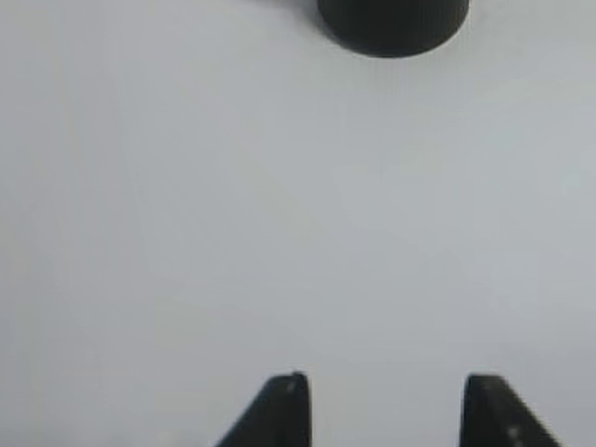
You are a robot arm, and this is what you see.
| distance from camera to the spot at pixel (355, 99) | 0.439 metres |
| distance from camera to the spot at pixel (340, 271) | 0.383 metres |
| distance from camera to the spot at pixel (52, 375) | 0.363 metres |
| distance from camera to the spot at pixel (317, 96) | 0.442 metres |
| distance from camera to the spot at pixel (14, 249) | 0.397 metres |
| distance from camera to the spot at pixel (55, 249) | 0.396 metres |
